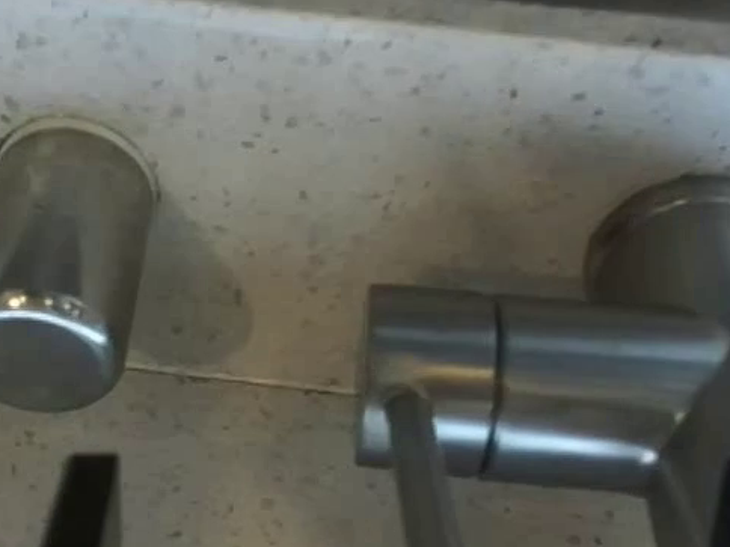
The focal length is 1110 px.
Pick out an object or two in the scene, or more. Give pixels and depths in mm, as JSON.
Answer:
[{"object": "short metal cylinder", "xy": [55, 271], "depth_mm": 249}, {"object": "lever", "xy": [429, 513], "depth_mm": 194}]

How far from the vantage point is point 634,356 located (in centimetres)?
25.3

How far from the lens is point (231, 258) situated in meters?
0.316

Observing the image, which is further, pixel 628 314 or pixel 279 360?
pixel 279 360

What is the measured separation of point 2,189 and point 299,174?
0.256 feet

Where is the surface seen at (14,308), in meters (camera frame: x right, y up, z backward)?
(-0.079, -0.008, -0.242)

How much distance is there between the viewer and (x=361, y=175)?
0.299 meters

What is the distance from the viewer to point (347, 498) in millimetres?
319

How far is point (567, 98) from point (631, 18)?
24 millimetres

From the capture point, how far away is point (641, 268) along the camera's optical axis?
0.961 feet

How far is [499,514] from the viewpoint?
322mm

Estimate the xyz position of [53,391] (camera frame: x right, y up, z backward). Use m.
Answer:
(-0.075, -0.028, -0.257)

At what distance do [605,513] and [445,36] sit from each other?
14.7 centimetres

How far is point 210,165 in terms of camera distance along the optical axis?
0.296 metres

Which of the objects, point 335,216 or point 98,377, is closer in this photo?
point 98,377

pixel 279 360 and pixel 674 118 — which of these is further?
pixel 279 360

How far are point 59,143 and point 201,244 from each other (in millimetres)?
53

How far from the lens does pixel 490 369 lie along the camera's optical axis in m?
0.250
